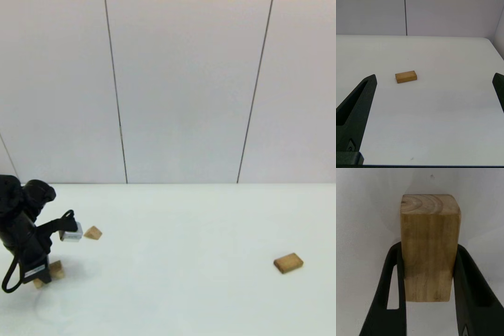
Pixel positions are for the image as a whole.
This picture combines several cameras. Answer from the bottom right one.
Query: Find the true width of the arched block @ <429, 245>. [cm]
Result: 2.9 cm.
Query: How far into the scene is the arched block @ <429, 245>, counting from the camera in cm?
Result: 10.0 cm.
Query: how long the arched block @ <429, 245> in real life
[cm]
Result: 6.5 cm.
